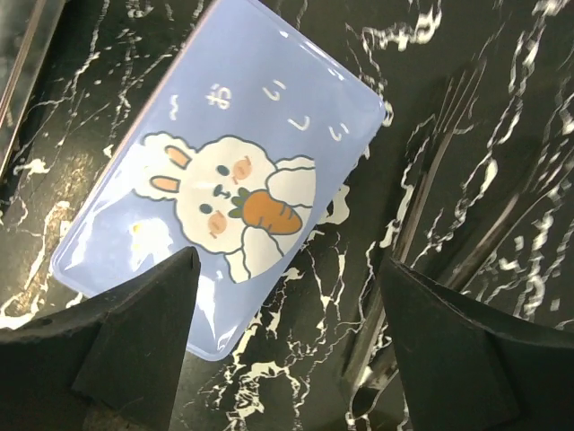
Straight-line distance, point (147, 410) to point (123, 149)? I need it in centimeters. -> approx. 14.1 centimeters
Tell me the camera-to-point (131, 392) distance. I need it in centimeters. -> approx. 8.8 centimeters
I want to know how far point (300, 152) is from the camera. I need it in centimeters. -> approx. 20.4 centimeters
